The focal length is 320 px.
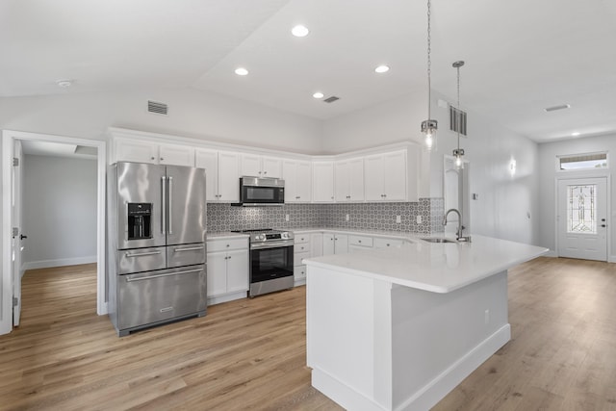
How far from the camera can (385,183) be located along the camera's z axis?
197 inches

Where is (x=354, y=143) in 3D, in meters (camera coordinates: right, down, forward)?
(0.87, -1.15, 5.95)

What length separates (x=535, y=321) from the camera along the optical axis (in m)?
3.69

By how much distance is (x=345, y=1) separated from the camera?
270 centimetres

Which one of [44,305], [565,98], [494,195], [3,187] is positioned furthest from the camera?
[494,195]

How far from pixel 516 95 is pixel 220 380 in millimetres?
5847

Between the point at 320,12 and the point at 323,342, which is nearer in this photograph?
the point at 323,342

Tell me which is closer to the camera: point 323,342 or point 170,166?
point 323,342

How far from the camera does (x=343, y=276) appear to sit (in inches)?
84.3

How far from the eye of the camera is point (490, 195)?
6.39 metres

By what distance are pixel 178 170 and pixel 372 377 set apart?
3059 mm

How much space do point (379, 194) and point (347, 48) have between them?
231 centimetres

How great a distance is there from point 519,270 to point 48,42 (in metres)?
7.91

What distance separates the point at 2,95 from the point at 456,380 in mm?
5143

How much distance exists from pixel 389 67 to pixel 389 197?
187cm

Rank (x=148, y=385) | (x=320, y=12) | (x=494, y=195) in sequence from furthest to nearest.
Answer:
(x=494, y=195) → (x=320, y=12) → (x=148, y=385)

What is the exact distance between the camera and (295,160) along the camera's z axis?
18.4 ft

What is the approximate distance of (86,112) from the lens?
3.95m

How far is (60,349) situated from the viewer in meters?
3.04

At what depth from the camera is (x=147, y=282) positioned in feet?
11.8

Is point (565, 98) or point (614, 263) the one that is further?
point (614, 263)

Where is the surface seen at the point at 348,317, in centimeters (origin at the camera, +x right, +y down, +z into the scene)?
(27, 74, 211)

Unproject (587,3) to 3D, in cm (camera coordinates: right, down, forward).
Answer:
(249, -180, 283)
